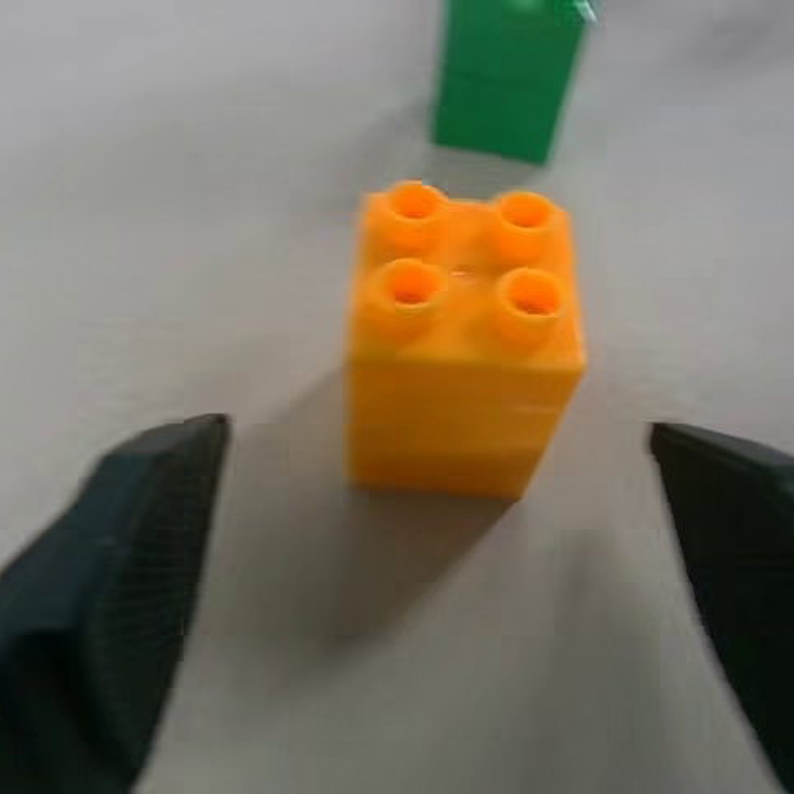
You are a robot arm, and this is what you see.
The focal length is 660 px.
the orange cube @ 465,339 maximum length: 47 millimetres
depth of the green cube @ 510,75: 151 millimetres
the orange cube @ 465,339 span across: 31 millimetres
depth at the orange cube @ 465,339: 87 millimetres
